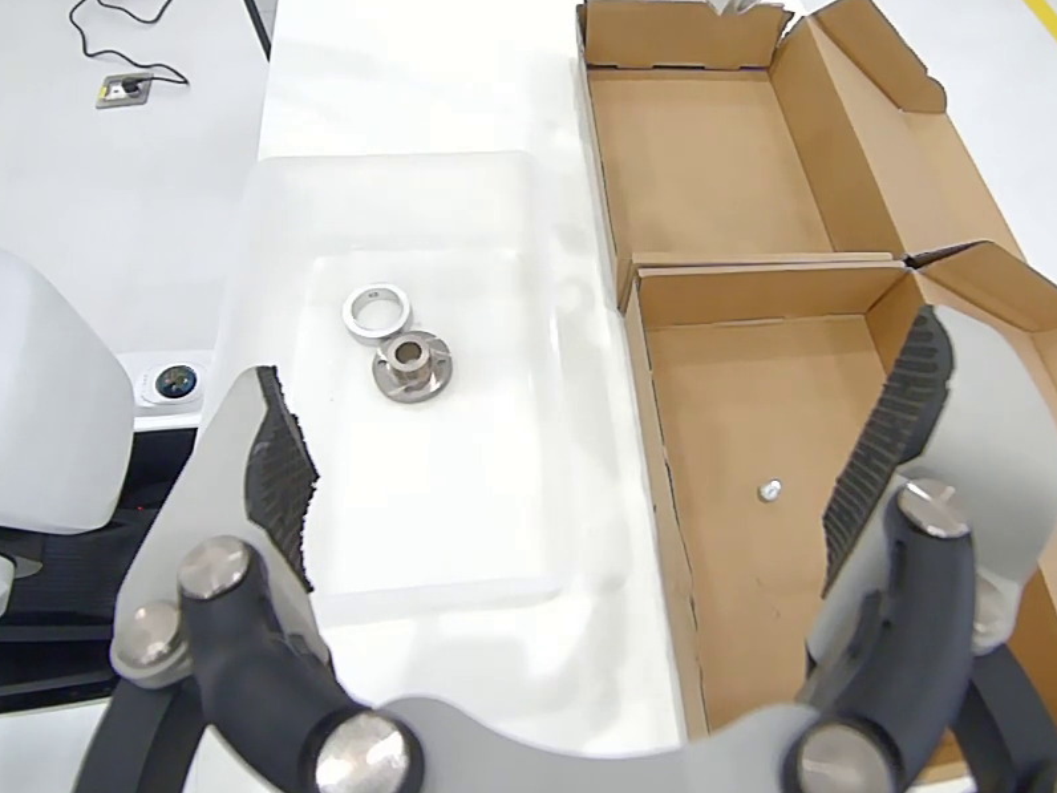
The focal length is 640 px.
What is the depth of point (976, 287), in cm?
51.4
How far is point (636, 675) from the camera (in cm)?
38.3
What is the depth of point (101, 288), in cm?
129.5
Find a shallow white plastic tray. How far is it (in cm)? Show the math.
Location: (445, 502)
Edges: (364, 156), (405, 614)
Apparent size = √((405 - 364)² + (614 - 156)²) = 460 px
Actual size ≈ 30.6 cm
Depth = focal length × actual size / apparent size = 640 × 30.6 / 460 = 42.6 cm
